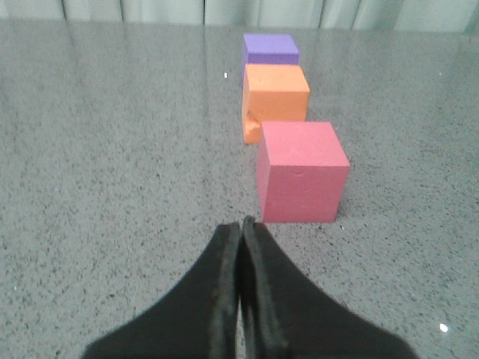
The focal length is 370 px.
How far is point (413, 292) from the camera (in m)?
0.253
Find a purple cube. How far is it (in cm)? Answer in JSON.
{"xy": [262, 48], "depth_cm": 43.5}
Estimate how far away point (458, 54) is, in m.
0.615
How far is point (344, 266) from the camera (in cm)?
26.7
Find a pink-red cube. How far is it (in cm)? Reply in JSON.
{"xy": [303, 164], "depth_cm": 26.3}
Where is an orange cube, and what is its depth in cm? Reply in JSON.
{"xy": [275, 89], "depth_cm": 34.9}
